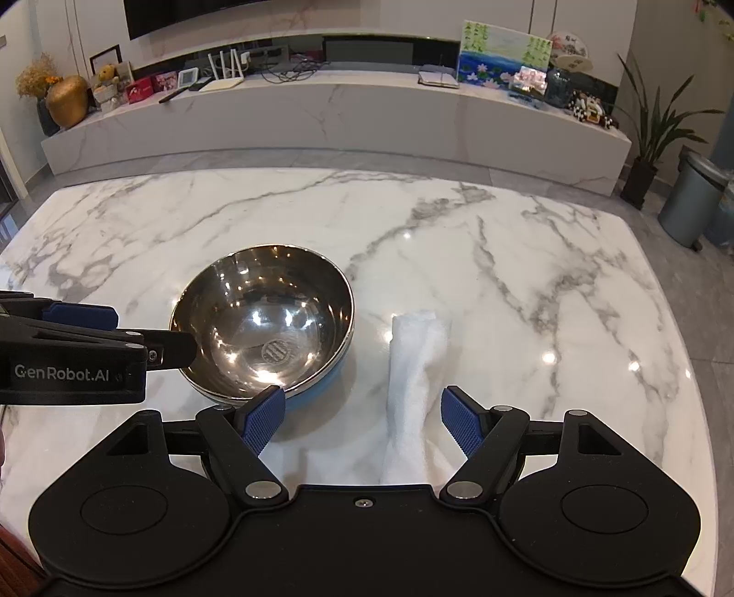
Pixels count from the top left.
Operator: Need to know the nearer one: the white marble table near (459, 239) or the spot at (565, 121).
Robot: The white marble table near (459, 239)
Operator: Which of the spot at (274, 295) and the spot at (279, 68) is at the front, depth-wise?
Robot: The spot at (274, 295)
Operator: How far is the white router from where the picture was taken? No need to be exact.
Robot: 124 cm
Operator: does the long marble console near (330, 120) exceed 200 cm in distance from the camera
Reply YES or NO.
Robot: NO
